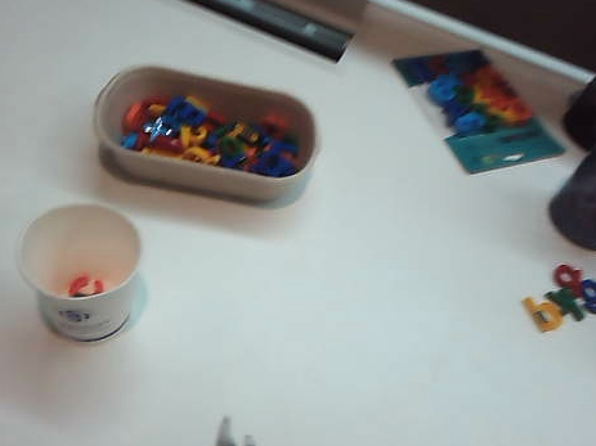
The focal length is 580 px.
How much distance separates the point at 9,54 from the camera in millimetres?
574

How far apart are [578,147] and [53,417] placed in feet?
1.913

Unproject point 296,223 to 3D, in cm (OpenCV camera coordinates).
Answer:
(-0.1, 0.0, 51.6)

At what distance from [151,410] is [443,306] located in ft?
0.815

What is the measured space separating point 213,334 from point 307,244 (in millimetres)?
117

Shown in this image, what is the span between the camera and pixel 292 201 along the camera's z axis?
0.530 metres

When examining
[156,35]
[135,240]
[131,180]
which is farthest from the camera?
[156,35]

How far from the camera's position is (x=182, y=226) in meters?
0.491

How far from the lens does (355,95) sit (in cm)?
63.6

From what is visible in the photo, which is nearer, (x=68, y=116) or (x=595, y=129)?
(x=68, y=116)

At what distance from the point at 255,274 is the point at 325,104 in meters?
0.228

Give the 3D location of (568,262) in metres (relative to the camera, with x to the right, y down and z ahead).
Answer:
(0.251, 0.037, 0.548)

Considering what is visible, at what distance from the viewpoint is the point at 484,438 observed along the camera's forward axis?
1.409 feet

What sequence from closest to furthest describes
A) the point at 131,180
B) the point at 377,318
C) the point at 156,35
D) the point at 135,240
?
the point at 135,240, the point at 377,318, the point at 131,180, the point at 156,35

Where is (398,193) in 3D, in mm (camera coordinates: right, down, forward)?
(96, -28, 561)

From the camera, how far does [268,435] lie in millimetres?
401

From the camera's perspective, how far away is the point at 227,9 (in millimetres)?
686

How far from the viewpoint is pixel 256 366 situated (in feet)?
1.405

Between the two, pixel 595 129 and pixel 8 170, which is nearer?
pixel 8 170

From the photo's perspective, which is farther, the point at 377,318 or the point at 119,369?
the point at 377,318

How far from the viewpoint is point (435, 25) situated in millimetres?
746

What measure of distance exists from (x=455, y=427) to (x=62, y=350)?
28.7 centimetres

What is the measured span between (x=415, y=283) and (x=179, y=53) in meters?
0.346
